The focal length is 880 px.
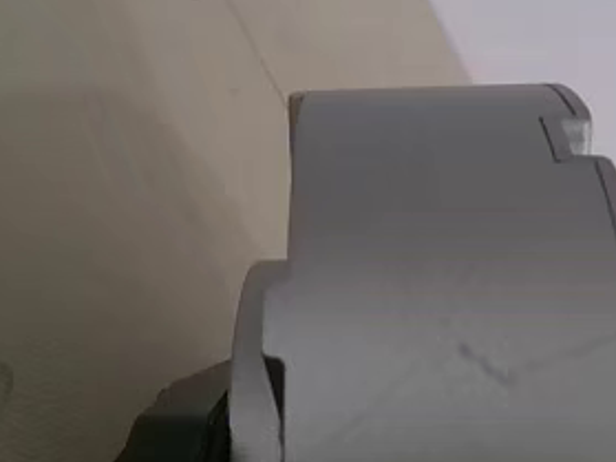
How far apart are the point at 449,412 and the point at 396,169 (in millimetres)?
27

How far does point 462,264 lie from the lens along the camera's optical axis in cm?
7.7

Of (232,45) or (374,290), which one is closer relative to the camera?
(374,290)

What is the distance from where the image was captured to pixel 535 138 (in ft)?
0.286

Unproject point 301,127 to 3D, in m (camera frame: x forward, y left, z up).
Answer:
(0.091, 0.000, 0.010)

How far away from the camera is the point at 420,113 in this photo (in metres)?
0.092

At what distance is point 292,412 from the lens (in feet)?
0.228

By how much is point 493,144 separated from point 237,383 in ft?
0.113

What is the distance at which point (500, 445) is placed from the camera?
0.220 feet

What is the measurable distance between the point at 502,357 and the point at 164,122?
6.21 inches

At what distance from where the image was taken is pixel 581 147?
0.287ft

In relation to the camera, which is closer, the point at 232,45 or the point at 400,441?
the point at 400,441

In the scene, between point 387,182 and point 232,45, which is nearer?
point 387,182

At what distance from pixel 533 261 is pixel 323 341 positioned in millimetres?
20

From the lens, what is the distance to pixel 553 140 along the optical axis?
8.7cm

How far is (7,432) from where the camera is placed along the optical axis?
0.121 m

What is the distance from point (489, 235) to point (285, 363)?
0.022 meters

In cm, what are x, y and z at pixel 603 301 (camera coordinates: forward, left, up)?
(7.3, -2.5, -0.6)

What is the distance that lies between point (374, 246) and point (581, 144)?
25 mm

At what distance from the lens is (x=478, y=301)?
0.074 metres

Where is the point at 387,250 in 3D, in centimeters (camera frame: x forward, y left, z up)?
(7.9, -0.7, -0.2)
